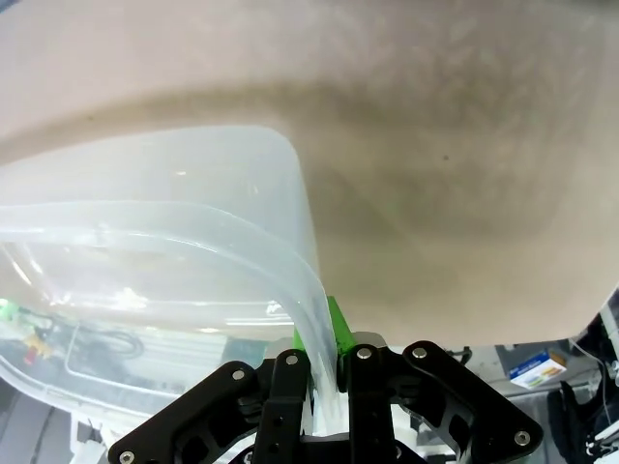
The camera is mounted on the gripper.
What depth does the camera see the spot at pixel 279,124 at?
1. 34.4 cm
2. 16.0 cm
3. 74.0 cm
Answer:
2
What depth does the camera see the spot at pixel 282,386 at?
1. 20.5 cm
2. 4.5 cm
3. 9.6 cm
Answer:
3
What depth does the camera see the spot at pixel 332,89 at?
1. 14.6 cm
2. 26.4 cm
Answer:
1
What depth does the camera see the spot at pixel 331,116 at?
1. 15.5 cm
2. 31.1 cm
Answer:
1
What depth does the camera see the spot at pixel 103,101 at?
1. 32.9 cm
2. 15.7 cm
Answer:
2
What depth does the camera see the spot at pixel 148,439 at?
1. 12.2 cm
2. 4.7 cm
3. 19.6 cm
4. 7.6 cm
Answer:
4
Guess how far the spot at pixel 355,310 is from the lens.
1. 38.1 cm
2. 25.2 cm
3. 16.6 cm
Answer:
2
